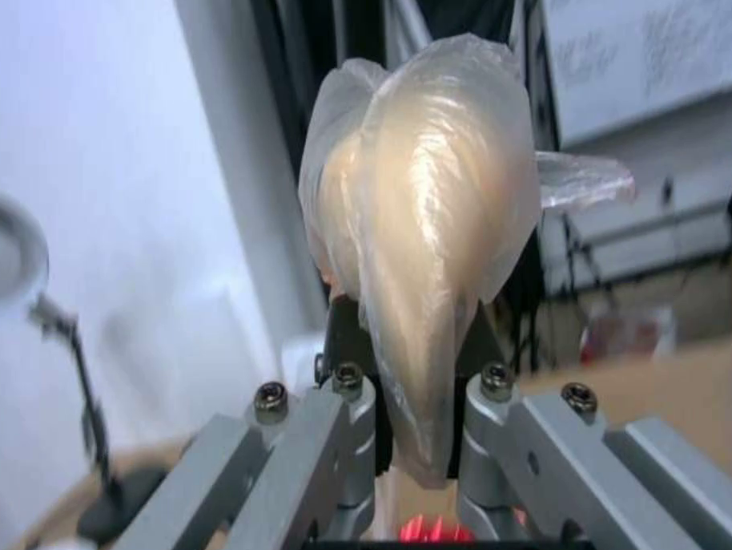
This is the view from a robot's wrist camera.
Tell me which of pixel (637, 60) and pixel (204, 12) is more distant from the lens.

Pixel (637, 60)

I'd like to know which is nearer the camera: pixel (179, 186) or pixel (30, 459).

Pixel (179, 186)

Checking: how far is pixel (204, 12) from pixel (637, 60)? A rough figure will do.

2.06 metres

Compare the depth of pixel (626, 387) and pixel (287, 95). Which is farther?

Pixel (287, 95)

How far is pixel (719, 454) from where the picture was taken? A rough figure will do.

0.39 metres

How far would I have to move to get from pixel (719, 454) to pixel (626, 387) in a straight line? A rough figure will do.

0.12 metres

